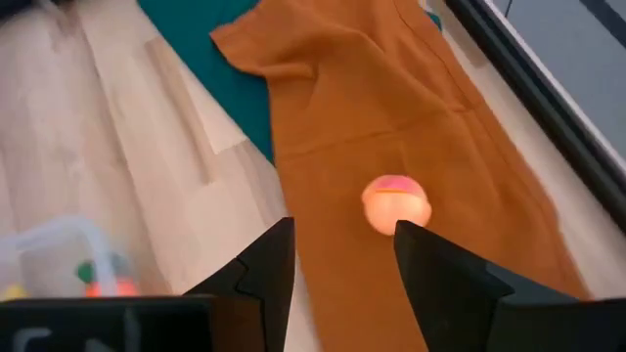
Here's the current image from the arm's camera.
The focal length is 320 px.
How far into the scene is the spot at pixel [407, 192], counting from the camera? Round it. Say it as you would aloud. Twenty-five centimetres
Is the spot at pixel [451, 292] further away from the camera than the spot at pixel [322, 139]? True or false? False
Distance of the spot at pixel [575, 273] from the lens? Round it. Say it as you would aloud. Twenty-six centimetres
From where the camera stands, is the spot at pixel [454, 298] or the spot at pixel [496, 151] closer? The spot at pixel [454, 298]
